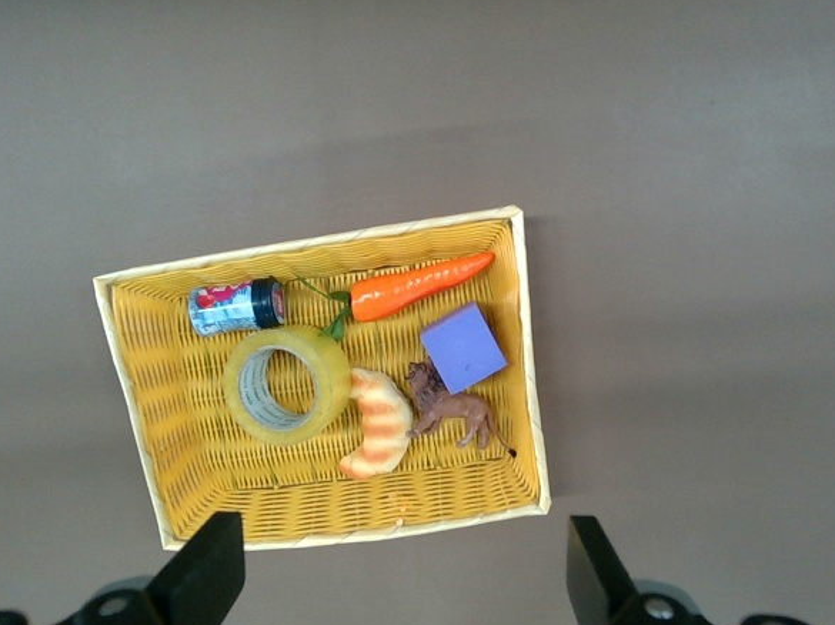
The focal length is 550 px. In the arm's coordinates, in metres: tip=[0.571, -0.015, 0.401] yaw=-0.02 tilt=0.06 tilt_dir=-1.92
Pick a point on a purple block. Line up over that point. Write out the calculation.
Purple block: at (461, 346)
Going straight down, the gripper lands at: (438, 329)
Offset right in the image ≈ 0.021 m
Offset up in the image ≈ -0.015 m
Image right, in the arm's axes = (cos(yaw), sin(yaw)) = (cos(-0.02), sin(-0.02)) = (1.000, -0.020)
Image up, in the arm's axes = (-sin(yaw), cos(yaw)) = (0.020, 1.000)
Move = offset right * image right + offset up * image up = 0.021 * (1.000, -0.020) + (-0.015) * (0.020, 1.000) = (0.021, -0.015) m
Target = tip + move = (0.571, -0.015) + (0.021, -0.015) = (0.592, -0.030) m
Distance to move = sqrt(0.021^2 + (-0.015)^2) = 0.026 m
Lined up before the move (within 0.02 m)? 0.026 >= 0.02, so no
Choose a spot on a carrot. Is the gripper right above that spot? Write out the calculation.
Carrot: at (381, 296)
Going straight down, the gripper lands at: (438, 329)
Offset right in the image ≈ -0.052 m
Offset up in the image ≈ 0.030 m
Image right, in the arm's axes = (cos(yaw), sin(yaw)) = (cos(-0.02), sin(-0.02)) = (1.000, -0.020)
Image up, in the arm's axes = (-sin(yaw), cos(yaw)) = (0.020, 1.000)
Move = offset right * image right + offset up * image up = -0.052 * (1.000, -0.020) + 0.030 * (0.020, 1.000) = (-0.051, 0.031) m
Target = tip + move = (0.571, -0.015) + (-0.051, 0.031) = (0.520, 0.016) m
Distance to move = sqrt((-0.051)^2 + 0.031^2) = 0.060 m
Lined up (within 0.02 m)? 0.060 >= 0.02, so no
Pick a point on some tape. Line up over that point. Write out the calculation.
Tape: at (254, 407)
Going straight down, the gripper lands at: (438, 329)
Offset right in the image ≈ -0.178 m
Offset up in the image ≈ -0.078 m
Image right, in the arm's axes = (cos(yaw), sin(yaw)) = (cos(-0.02), sin(-0.02)) = (1.000, -0.020)
Image up, in the arm's axes = (-sin(yaw), cos(yaw)) = (0.020, 1.000)
Move = offset right * image right + offset up * image up = -0.178 * (1.000, -0.020) + (-0.078) * (0.020, 1.000) = (-0.180, -0.074) m
Target = tip + move = (0.571, -0.015) + (-0.180, -0.074) = (0.391, -0.089) m
Distance to move = sqrt((-0.180)^2 + (-0.074)^2) = 0.195 m
Lined up before the move (within 0.02 m)? 0.195 >= 0.02, so no
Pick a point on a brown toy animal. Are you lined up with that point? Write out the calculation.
Brown toy animal: at (436, 403)
Going straight down, the gripper lands at: (438, 329)
Offset right in the image ≈ -0.003 m
Offset up in the image ≈ -0.076 m
Image right, in the arm's axes = (cos(yaw), sin(yaw)) = (cos(-0.02), sin(-0.02)) = (1.000, -0.020)
Image up, in the arm's axes = (-sin(yaw), cos(yaw)) = (0.020, 1.000)
Move = offset right * image right + offset up * image up = -0.003 * (1.000, -0.020) + (-0.076) * (0.020, 1.000) = (-0.005, -0.076) m
Target = tip + move = (0.571, -0.015) + (-0.005, -0.076) = (0.566, -0.091) m
Distance to move = sqrt((-0.005)^2 + (-0.076)^2) = 0.076 m
Lined up (within 0.02 m)? 0.076 >= 0.02, so no
